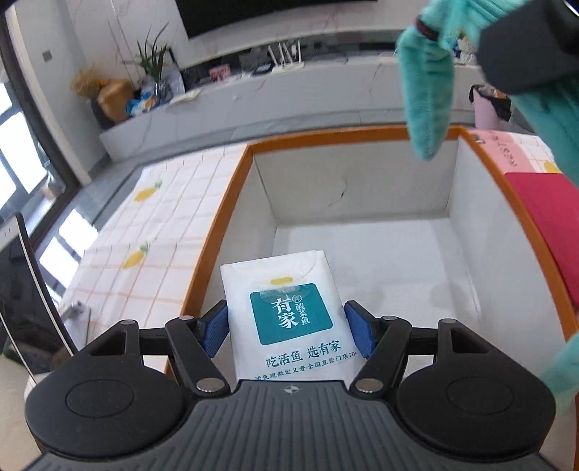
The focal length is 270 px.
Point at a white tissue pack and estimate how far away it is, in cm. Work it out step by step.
Position in the image: (288, 322)
Endpoints: (230, 333), (345, 316)
Apparent size = sqrt((345 - 230)^2 + (333 - 316)^2) = 116 px
Actual size ≈ 5.5 cm
Distance from the camera = focal length * actual size / apparent size = 270 * 5.5 / 116 = 12.8 cm
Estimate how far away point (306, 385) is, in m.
0.06
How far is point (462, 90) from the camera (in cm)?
116.0
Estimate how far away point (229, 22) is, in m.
1.20
